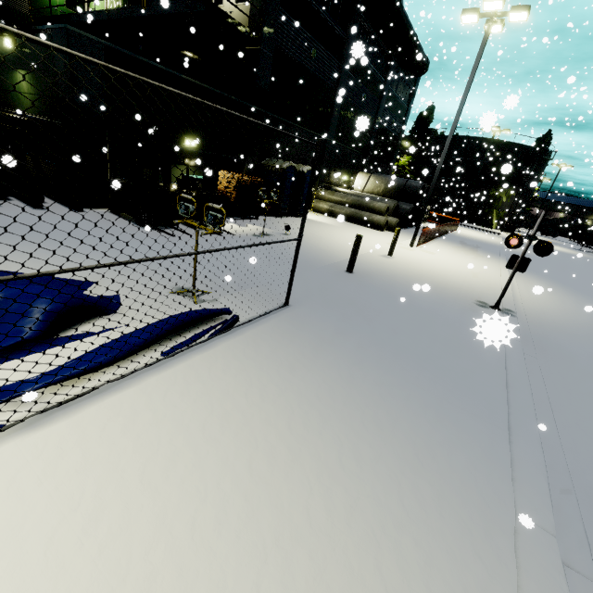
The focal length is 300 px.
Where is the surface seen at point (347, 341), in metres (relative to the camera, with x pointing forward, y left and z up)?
(5.23, -0.91, -0.79)

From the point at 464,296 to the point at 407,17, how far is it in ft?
76.8

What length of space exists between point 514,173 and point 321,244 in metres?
47.3

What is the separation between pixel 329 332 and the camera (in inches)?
212

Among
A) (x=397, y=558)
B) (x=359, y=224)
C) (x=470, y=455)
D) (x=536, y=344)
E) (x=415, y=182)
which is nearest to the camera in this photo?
(x=397, y=558)

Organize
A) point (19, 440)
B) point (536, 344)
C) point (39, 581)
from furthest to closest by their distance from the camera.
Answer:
point (536, 344), point (19, 440), point (39, 581)

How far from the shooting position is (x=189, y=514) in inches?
89.7

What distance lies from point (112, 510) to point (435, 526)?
2.63m

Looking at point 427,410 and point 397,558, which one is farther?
point 427,410

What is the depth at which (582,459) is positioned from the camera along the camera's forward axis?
4070 millimetres

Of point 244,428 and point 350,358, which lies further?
point 350,358

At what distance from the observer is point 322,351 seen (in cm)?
475

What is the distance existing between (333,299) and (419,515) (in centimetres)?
461

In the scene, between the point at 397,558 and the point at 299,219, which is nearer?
the point at 397,558

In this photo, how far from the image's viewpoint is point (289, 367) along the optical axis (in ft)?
13.8

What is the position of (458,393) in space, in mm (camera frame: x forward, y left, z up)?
(4434, -2418, -1448)

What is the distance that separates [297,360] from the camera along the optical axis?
438cm

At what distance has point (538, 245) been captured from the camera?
774 cm

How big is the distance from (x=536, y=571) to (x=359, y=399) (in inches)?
80.5

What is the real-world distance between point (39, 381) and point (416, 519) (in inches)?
149

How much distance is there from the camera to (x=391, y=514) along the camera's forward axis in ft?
8.50

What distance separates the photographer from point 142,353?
3.86 m

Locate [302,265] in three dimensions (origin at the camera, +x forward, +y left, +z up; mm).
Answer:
(9375, -190, 981)
